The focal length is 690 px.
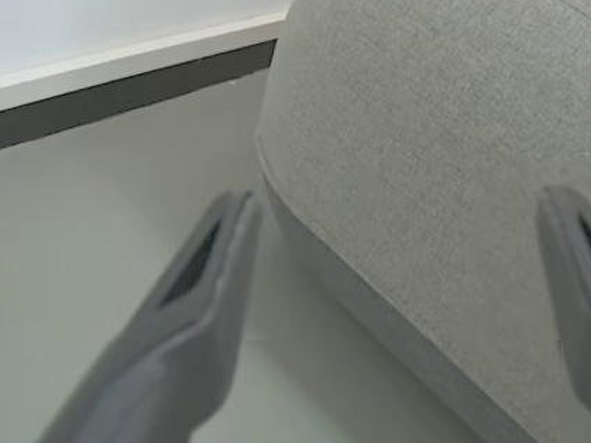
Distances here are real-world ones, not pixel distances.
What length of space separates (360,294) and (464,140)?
15.7 cm

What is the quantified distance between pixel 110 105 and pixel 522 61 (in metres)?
0.435

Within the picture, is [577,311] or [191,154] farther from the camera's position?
[191,154]

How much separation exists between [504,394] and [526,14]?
0.221 m

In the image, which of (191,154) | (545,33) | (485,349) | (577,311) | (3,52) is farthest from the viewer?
(191,154)

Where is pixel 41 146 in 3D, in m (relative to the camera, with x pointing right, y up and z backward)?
(-0.219, 0.067, -0.626)

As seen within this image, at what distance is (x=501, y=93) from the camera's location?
337 mm

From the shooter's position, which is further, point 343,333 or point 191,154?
point 191,154

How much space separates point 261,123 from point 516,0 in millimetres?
216

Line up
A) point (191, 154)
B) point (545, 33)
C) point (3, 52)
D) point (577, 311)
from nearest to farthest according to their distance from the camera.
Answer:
point (577, 311), point (545, 33), point (3, 52), point (191, 154)

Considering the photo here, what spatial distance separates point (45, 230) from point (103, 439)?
0.523 m

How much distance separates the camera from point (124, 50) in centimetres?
63.2

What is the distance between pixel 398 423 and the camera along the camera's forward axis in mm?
513

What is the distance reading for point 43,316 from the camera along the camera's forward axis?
51.3 cm

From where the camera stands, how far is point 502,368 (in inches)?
15.59

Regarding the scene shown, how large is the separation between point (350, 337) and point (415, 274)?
0.158m

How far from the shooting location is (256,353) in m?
0.530

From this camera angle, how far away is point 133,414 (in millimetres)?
74

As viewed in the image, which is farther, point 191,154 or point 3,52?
point 191,154

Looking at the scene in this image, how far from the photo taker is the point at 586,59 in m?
0.315

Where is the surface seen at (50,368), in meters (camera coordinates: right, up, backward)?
(-0.161, -0.097, -0.488)

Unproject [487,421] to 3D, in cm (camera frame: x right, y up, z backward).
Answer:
(12.3, -12.7, -43.7)

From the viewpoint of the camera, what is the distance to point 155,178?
2.071 ft
